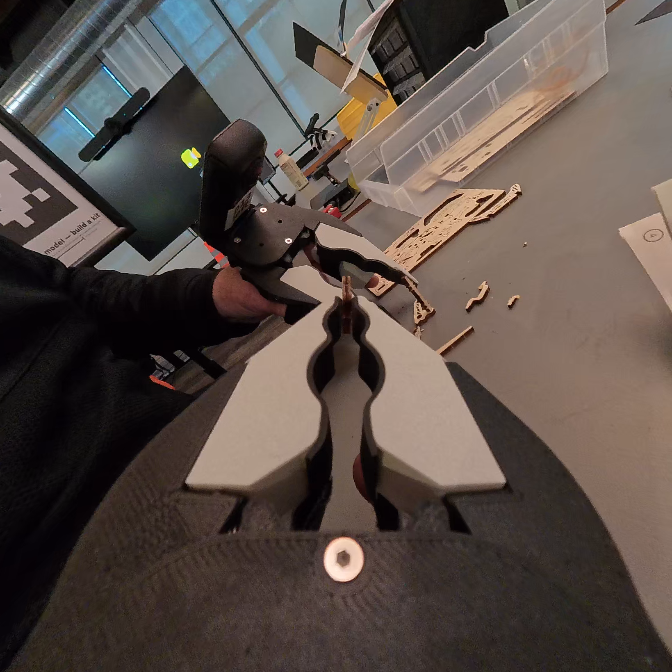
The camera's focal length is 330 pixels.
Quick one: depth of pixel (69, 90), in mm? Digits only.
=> 4050
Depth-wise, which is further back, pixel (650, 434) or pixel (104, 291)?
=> pixel (104, 291)
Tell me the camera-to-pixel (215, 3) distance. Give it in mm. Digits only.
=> 3850
